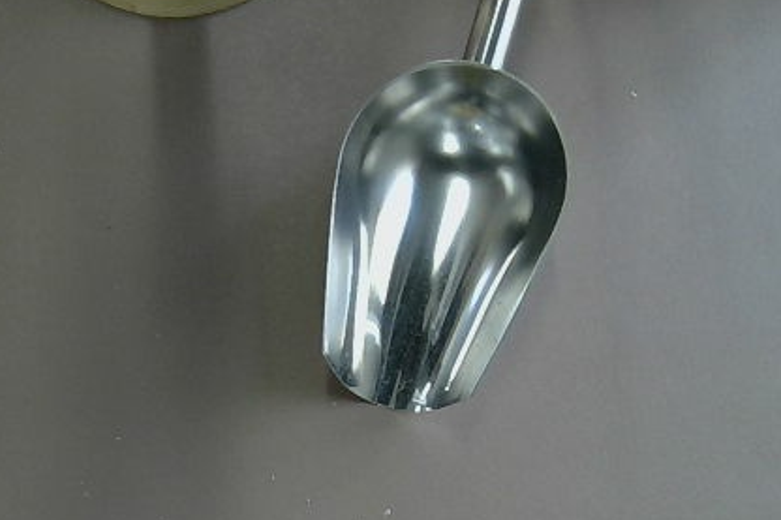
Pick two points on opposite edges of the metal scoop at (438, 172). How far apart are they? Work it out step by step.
Actual size: about 9.6 cm
Edges: (339, 161), (563, 188)
Apparent size = sqrt((563 - 339)^2 + (188 - 161)^2) = 226 px
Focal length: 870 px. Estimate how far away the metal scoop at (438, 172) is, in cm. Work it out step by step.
Depth = focal length * actual size / apparent size = 870 * 9.6 / 226 = 37.0 cm
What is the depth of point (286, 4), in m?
0.416
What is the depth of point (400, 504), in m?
0.394
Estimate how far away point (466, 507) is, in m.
0.394
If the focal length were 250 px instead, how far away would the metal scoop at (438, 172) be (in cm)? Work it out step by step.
Depth = focal length * actual size / apparent size = 250 * 9.6 / 226 = 10.6 cm
